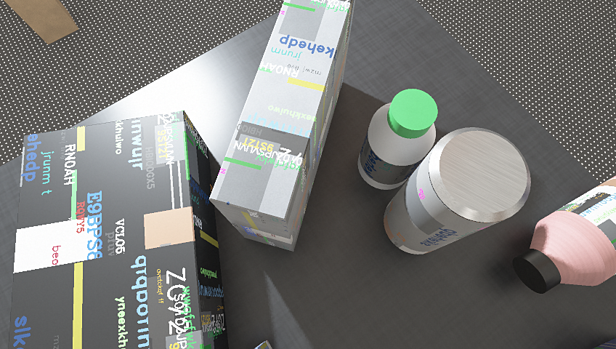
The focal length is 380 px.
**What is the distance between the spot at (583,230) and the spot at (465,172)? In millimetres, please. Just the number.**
139

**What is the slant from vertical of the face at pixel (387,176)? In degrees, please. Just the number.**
0

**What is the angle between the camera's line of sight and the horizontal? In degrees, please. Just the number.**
71

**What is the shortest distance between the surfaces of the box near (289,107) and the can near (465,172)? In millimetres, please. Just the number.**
65

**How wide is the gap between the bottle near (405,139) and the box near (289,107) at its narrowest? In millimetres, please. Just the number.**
33

